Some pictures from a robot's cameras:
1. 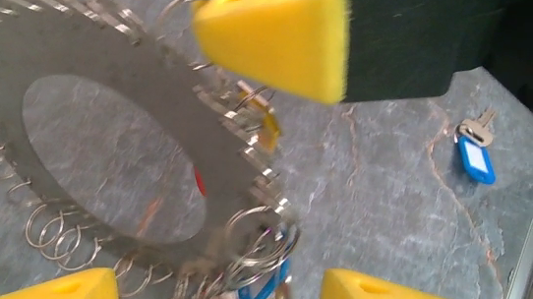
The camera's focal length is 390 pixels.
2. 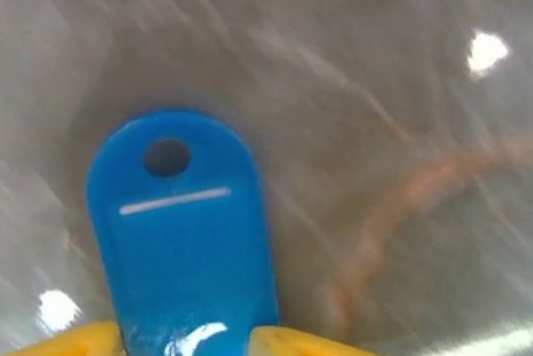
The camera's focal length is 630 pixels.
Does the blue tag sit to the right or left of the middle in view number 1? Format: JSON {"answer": "right"}
